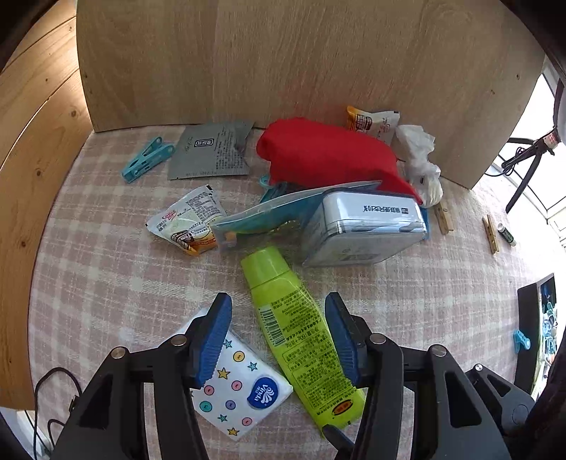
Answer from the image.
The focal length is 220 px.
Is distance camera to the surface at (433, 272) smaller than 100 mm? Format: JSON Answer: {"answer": false}
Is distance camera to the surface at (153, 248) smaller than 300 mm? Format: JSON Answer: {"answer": true}
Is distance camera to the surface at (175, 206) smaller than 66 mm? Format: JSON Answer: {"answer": false}
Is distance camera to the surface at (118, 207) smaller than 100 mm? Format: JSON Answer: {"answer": false}
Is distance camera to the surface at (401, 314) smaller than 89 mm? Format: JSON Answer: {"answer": false}
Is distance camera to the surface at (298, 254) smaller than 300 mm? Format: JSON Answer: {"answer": true}
